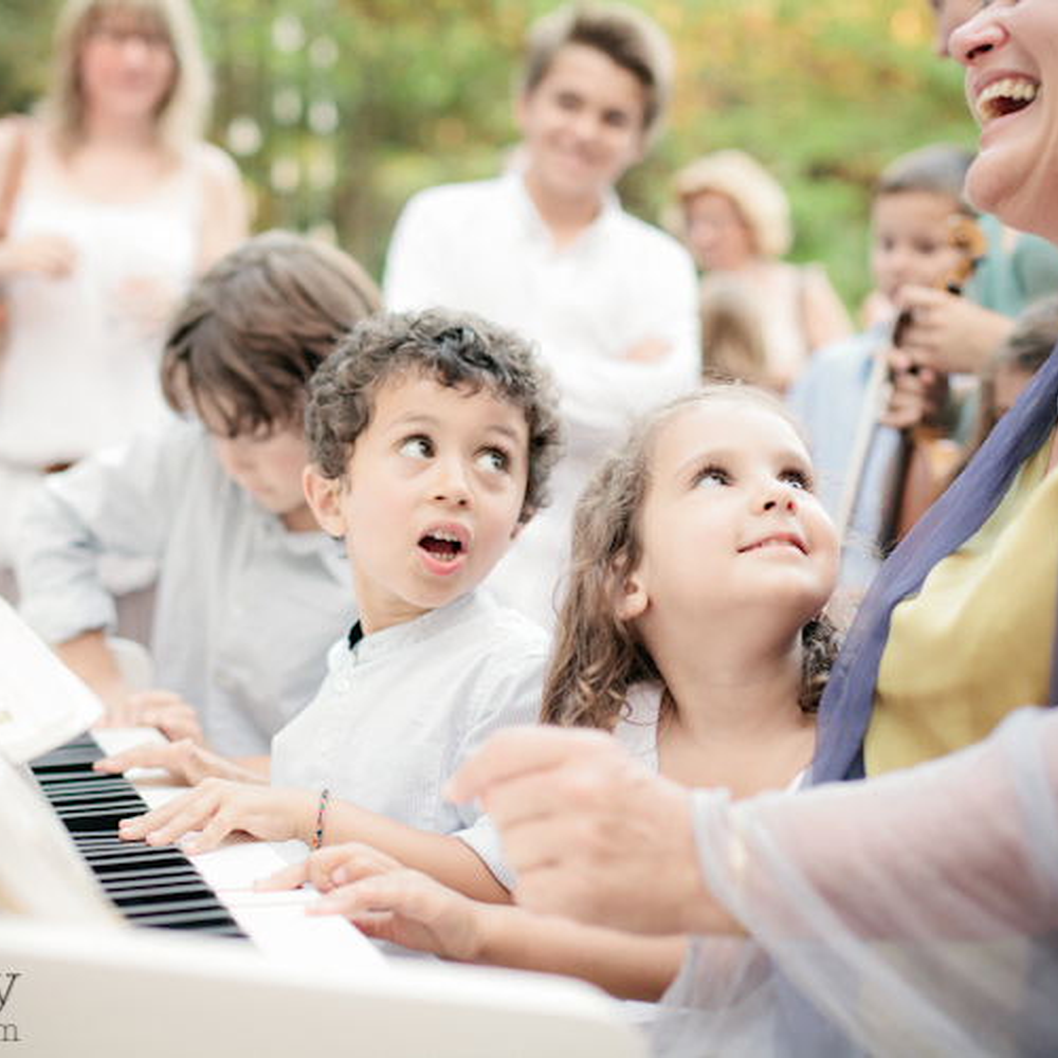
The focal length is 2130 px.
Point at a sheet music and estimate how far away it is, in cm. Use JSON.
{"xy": [13, 678], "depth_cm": 223.0}
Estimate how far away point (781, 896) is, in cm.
184.1
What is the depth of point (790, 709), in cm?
243.3
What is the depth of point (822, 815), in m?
1.849
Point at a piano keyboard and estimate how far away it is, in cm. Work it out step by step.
Location: (121, 860)
Endpoints: (45, 754), (221, 936)
Size in pixels = √((221 − 45)² + (936 − 754)²) = 253 px
Physical size ≈ 26.8 cm
Depth = focal length × physical size / size in pixels = 2130 × 26.8 / 253 = 225.6 cm
